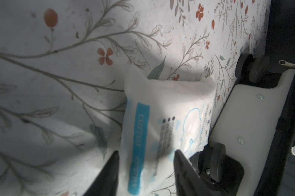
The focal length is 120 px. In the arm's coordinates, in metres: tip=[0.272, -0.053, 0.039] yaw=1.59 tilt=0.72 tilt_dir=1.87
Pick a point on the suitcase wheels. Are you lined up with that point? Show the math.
Suitcase wheels: pixel (215, 159)
Spot straight below the gripper: (145, 157)
Error right in the image ~ 0.135 m
Error up in the image ~ -0.081 m
Image right, in the arm's axes = (cos(yaw), sin(yaw)) = (cos(1.59), sin(1.59)) = (-0.019, 1.000)
Image up, in the arm's axes = (-sin(yaw), cos(yaw)) = (-1.000, -0.019)
Move = error right * image right + error up * image up = 0.135 * (-0.019, 1.000) + (-0.081) * (-1.000, -0.019) = (0.078, 0.137) m
New position = tip + move = (0.272, -0.053) + (0.078, 0.137) = (0.350, 0.084) m
Distance to move = sqrt(0.078**2 + 0.137**2) = 0.158 m
Lined up (within 0.02 m)? 0.158 >= 0.02, so no
